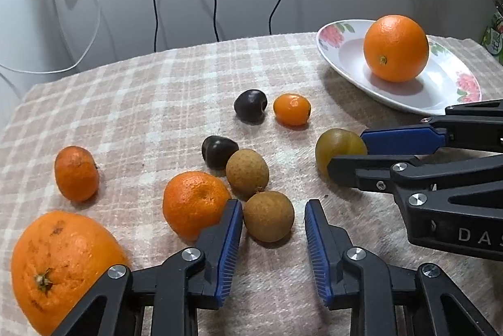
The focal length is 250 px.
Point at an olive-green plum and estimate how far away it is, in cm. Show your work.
Location: (338, 148)
Edge pixels: (315, 162), (358, 134)
Size in the image = √((358 - 315)² + (162 - 134)²) = 51 px
True size ≈ 3.1 cm
Distance = focal length · true size / size in the image = 250 · 3.1 / 51 = 15.2 cm
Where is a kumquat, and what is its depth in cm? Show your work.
Location: (292, 109)
Edge pixels: (273, 110), (311, 110)
Size in the image = 311 - 273 = 38 px
True size ≈ 2.8 cm
Distance = focal length · true size / size in the image = 250 · 2.8 / 38 = 18.4 cm
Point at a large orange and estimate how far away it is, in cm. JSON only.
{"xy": [396, 48], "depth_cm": 18.3}
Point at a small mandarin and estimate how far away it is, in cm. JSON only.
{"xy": [76, 173], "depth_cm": 12.4}
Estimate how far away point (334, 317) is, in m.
0.098
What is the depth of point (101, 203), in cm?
13.8
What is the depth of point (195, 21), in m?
0.425
